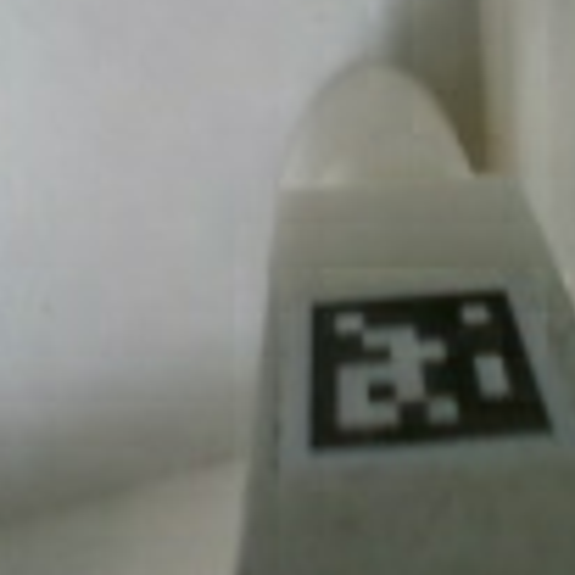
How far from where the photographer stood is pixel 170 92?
145mm

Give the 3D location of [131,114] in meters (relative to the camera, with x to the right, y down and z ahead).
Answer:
(-0.025, -0.016, 0.145)

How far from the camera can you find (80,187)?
14.8 cm

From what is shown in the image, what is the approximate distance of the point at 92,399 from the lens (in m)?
0.155

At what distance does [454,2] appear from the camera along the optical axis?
5.58 inches

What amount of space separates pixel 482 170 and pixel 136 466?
67 millimetres

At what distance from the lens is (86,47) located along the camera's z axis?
14.3cm

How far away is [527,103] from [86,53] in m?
0.070

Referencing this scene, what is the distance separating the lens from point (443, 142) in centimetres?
13.8

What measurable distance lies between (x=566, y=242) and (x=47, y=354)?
86 millimetres

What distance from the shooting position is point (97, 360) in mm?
154

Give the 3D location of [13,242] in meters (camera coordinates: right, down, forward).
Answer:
(-0.044, -0.004, 0.150)

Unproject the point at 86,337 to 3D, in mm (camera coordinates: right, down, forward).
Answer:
(-34, 5, 153)

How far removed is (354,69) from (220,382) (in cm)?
3.9

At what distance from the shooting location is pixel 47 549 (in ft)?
0.501

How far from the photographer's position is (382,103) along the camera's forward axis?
0.138 m

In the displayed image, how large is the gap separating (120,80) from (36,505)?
0.046m
